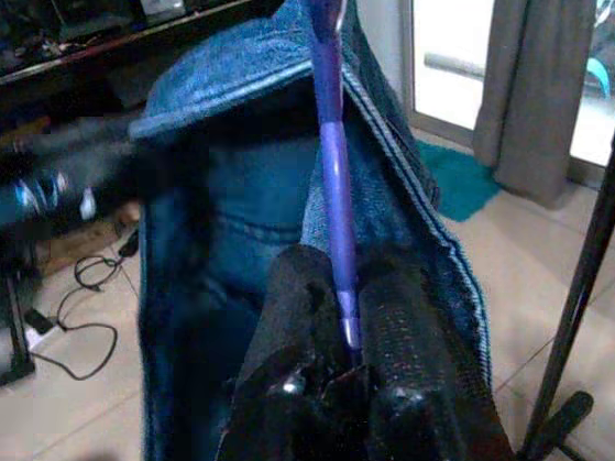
### Does the camera see pixel x=226, y=201 from a shorter distance than pixel x=19, y=44? True or false?
True.

### Does pixel x=322, y=413 lie farther from the camera than pixel x=221, y=11? True or false?
False.

### Pixel x=69, y=12 — depth?
Seen from the camera, pixel x=69, y=12 lies at a depth of 1.016 meters.

### I'd like to know how much farther pixel x=491, y=99 is than pixel x=328, y=320 from where the camera is.
Compared with pixel x=328, y=320, pixel x=491, y=99 is farther from the lens by 1.128 meters.

